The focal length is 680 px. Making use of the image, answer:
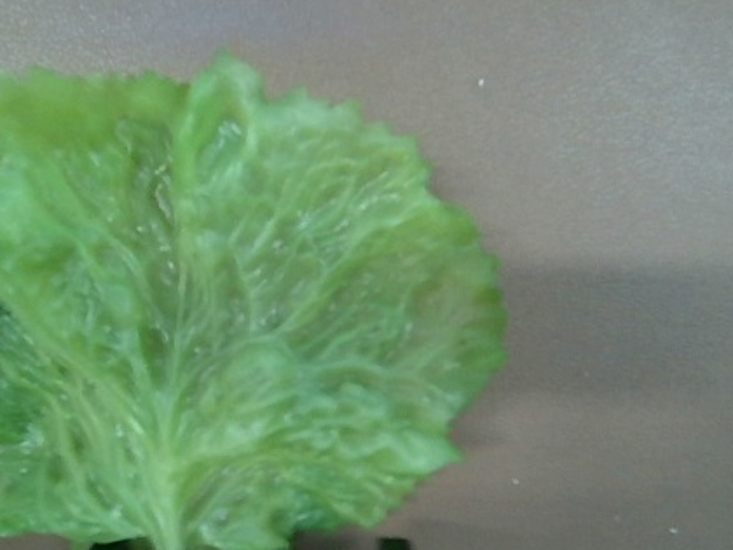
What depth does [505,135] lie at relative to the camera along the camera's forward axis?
153mm

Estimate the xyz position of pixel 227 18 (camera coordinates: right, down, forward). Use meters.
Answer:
(-0.029, -0.053, 0.143)

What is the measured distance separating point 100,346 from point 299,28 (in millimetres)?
78

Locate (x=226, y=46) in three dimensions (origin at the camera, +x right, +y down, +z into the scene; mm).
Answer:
(-30, -48, 143)

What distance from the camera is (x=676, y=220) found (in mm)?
159

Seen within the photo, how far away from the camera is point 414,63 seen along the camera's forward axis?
0.15m

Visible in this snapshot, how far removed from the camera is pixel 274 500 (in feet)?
0.39

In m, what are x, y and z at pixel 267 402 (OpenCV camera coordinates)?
(-0.017, 0.023, 0.117)

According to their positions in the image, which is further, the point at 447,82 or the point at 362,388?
the point at 447,82

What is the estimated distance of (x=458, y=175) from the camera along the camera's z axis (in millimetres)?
152

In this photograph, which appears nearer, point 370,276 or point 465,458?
point 370,276

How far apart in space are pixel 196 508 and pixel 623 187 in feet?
0.37

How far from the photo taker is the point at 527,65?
0.497 ft

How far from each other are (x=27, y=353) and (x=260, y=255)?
0.154 feet

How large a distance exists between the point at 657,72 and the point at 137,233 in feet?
0.38

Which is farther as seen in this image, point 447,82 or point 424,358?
point 447,82

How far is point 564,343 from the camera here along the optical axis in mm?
159

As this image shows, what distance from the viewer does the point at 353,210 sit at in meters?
0.12

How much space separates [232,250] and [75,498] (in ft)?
0.18

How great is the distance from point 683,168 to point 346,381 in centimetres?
9.3

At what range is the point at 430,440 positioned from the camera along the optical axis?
0.12 m
